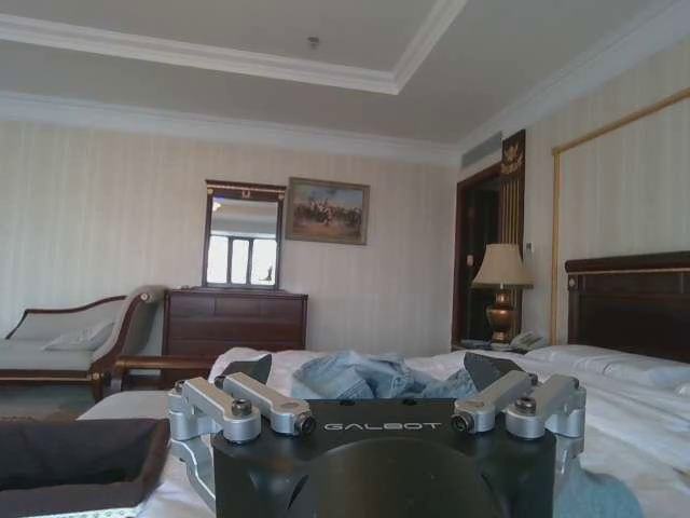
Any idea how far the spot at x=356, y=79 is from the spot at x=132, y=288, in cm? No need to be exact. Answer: ~263 cm.
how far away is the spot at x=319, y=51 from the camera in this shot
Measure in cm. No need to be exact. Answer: ~301 cm.
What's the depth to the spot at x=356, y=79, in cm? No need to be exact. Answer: ~327 cm.
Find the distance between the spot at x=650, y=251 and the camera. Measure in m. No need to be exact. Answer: ~2.19 m.
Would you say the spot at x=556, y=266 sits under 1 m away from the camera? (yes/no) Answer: No.
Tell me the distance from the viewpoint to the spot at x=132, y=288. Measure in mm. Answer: ~3772 mm.
